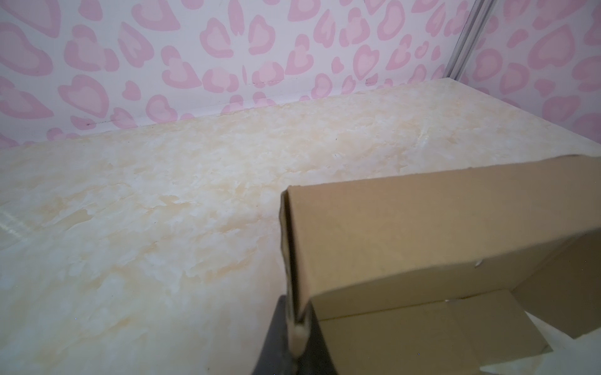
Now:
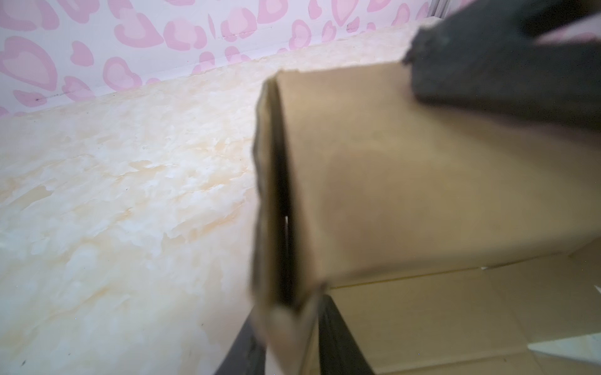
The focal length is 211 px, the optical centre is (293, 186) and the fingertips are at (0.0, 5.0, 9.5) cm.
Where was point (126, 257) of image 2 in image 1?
[148, 290]
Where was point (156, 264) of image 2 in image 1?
[174, 302]
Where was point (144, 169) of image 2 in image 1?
[172, 204]
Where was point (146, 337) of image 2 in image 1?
[159, 372]
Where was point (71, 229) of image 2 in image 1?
[104, 256]
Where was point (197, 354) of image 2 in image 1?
out of view
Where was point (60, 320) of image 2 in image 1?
[87, 344]
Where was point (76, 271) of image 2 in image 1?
[104, 297]
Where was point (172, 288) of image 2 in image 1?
[185, 329]
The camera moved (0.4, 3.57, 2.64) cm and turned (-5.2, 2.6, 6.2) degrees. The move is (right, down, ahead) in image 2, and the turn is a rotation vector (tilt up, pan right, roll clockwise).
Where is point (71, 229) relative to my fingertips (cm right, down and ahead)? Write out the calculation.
Match in image 1: (104, 256)
Lens distortion: small
Corrected for the turn = (104, 256) rotated by (5.2, -2.6, -6.2) degrees = (100, 258)
Shift in x = 100 − 71 = 29 px
Pixels from centre = 100 − 293 = -193 px
Depth = (focal length × move right − pixels from centre × move ahead) / shift = (211 × 0.4 − (-193) × 2.64) / 29 = (84.4 − (-509.52)) / 29 = 593.92 / 29 = 20.5 cm
Right of the camera ≈ -21.7 cm
Down from the camera ≈ 3.9 cm
Offset = (right, down, depth) − fingertips = (-21.7, 3.9, 20.5) − (0.0, 5.0, 9.5) = (-21.7, -1.1, 11.0) cm
Would closing now pinch that exact spot? no
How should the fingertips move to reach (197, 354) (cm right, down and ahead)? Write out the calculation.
Match in image 1: out of view, so can't triangulate
Estimated depth ≈ 14.2 cm
Right of the camera ≈ -6.5 cm
Down from the camera ≈ 10.6 cm
Offset = (right, down, depth) − fingertips = (-6.5, 10.6, 14.2) − (0.0, 5.0, 9.5) = (-6.5, 5.6, 4.7) cm
Would closing now pinch that exact spot? no
